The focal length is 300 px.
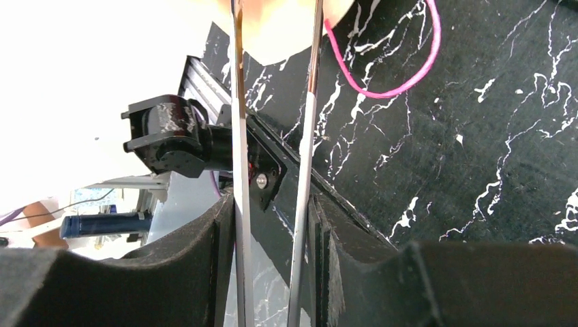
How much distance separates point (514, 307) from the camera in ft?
0.10

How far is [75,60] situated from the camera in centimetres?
52.5

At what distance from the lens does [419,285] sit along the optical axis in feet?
0.12

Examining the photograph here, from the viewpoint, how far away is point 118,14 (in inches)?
20.41

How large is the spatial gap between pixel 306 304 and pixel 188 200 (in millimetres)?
370

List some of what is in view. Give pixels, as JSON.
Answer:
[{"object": "pink cord handle", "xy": [414, 80]}]

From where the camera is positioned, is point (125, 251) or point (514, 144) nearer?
point (514, 144)

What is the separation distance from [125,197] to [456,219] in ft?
2.88

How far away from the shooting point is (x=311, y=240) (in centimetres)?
13.1

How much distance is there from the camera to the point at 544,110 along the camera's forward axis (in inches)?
6.69

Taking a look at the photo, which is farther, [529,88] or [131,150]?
[131,150]

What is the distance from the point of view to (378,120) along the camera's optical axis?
0.26 metres

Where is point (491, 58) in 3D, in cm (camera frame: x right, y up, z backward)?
(13.3, 7.1, -19.2)

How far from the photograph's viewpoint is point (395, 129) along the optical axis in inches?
9.59

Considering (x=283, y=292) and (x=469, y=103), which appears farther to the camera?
(x=283, y=292)

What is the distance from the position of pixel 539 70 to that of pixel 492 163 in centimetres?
5.9

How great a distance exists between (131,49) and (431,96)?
1.830ft

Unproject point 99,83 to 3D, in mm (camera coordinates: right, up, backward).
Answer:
(-366, 160, -564)
